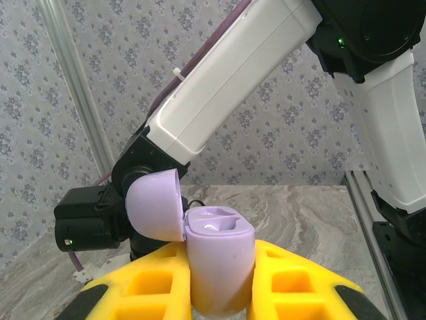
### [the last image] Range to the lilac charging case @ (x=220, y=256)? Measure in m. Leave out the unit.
0.069

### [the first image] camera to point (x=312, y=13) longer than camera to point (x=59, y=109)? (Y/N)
N

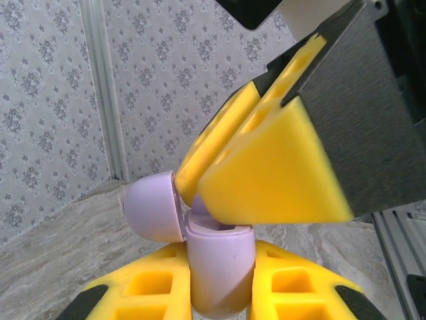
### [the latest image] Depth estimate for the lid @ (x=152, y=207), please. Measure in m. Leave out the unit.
0.071

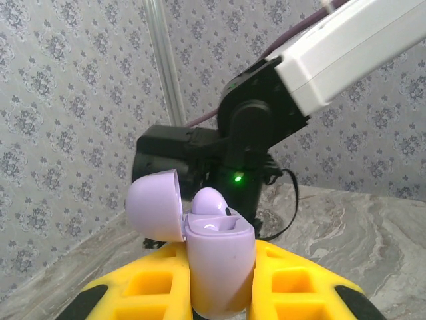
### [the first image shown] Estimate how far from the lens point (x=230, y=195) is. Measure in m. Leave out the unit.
0.668

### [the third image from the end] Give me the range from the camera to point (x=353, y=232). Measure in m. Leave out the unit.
0.487

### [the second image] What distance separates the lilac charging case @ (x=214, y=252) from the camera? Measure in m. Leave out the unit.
0.069

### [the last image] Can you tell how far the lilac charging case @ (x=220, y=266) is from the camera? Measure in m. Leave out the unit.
0.069

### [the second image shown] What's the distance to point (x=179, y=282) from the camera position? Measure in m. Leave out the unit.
0.064

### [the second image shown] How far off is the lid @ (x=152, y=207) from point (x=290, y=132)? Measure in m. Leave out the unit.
0.041

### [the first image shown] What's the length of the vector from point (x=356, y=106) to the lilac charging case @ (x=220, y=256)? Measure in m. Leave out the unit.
0.270

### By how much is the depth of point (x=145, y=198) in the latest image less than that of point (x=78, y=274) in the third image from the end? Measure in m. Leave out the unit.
0.415

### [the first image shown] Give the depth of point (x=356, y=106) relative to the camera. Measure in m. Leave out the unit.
0.279

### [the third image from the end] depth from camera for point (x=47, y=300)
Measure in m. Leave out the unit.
0.450

